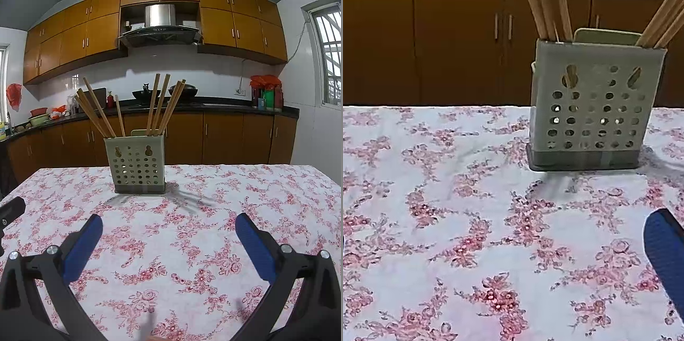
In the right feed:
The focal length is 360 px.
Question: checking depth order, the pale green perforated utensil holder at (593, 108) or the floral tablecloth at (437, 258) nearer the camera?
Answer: The floral tablecloth.

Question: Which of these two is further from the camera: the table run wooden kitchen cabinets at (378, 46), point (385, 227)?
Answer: The table run wooden kitchen cabinets at (378, 46).

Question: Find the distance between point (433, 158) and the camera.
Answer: 15.8 inches.

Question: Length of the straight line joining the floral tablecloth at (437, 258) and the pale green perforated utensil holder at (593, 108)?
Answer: 8.3 inches.

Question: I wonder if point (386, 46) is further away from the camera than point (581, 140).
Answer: Yes.

